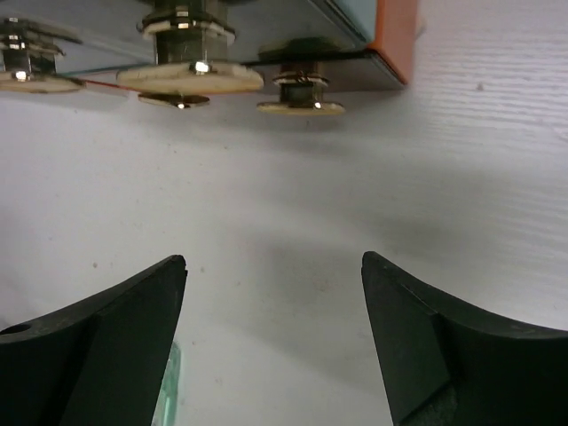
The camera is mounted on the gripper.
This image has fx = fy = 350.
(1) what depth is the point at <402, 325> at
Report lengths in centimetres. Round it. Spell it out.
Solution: Ten centimetres
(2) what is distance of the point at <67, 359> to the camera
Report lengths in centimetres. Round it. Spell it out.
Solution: Seven centimetres
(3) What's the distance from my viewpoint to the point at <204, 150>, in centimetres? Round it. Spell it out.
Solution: Twenty-four centimetres
